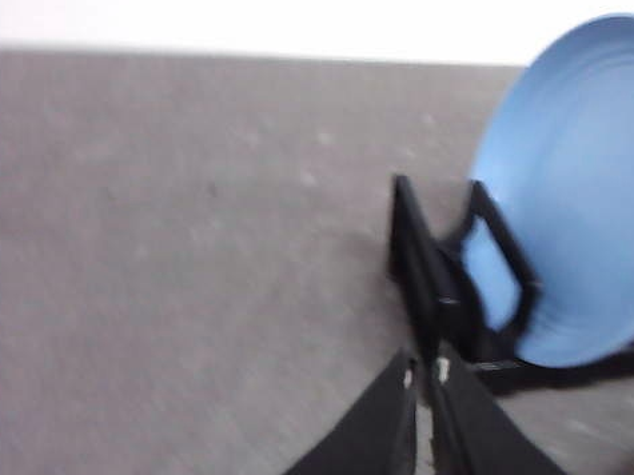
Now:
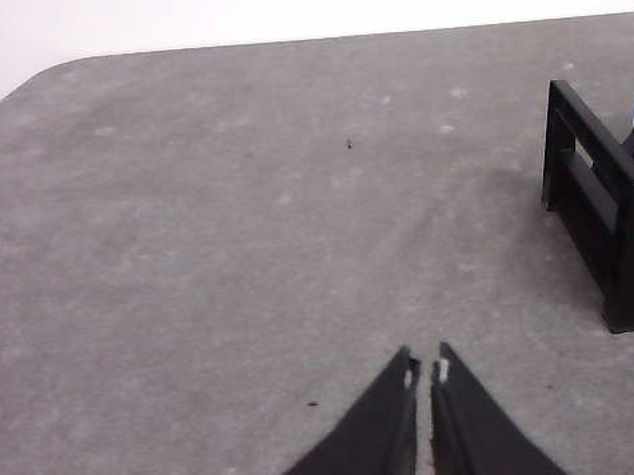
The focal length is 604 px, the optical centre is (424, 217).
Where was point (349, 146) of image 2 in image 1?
[212, 192]
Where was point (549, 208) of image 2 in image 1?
[391, 279]
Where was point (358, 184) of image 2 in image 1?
[218, 240]
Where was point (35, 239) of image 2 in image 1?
out of view
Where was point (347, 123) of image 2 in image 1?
[213, 165]
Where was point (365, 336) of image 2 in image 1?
[210, 410]
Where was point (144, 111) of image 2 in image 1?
out of view
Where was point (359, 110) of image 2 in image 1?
[226, 149]
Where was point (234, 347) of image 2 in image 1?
[82, 420]
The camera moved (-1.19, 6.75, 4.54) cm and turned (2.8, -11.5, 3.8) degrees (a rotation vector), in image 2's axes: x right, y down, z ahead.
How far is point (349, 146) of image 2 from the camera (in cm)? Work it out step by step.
Match in image 1: (212, 192)
Lens distortion: small
With the camera's turn undone = (212, 192) rotated by (-2.8, 11.5, -3.8) degrees = (341, 232)
Disparity in y = 232 - 146 = 86 px
Pixels from centre = 232 - 217 = 15 px
Depth = (focal length × move down - pixels from centre × move ahead) / disparity = (604 × 6.75 - 15 × 4.54) / 86 = (4077 - 68.1) / 86 = 4008.9 / 86 = 46.6 cm
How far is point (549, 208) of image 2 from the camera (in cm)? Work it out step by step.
Match in image 1: (391, 279)
Lens distortion: small
With the camera's turn undone = (391, 279) rotated by (-2.8, 11.5, -3.8) degrees = (518, 308)
Disparity in y = 308 - 208 = 100 px
Pixels from centre = 308 - 217 = 91 px
Depth = (focal length × move down - pixels from centre × move ahead) / disparity = (604 × 6.75 - 91 × 4.54) / 100 = (4077 - 413.14) / 100 = 3663.86 / 100 = 36.6 cm
